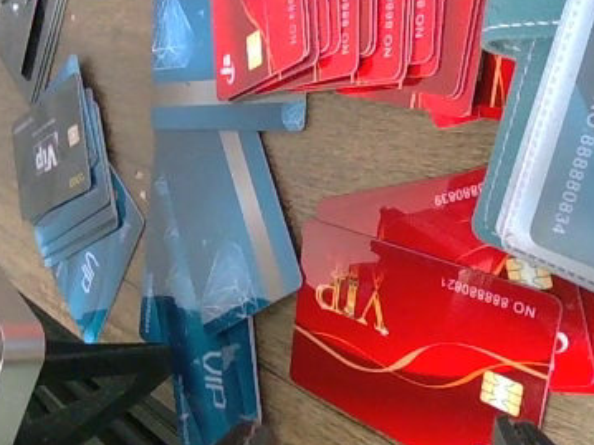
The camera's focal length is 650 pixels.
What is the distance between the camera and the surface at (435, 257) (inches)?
6.4 in
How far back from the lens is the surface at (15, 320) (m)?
0.149 m
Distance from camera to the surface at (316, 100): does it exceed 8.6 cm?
yep
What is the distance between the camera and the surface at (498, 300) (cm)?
15.0 cm
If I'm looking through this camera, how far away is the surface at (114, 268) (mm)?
297 mm
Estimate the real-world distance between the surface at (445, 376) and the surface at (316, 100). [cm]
8.9 cm
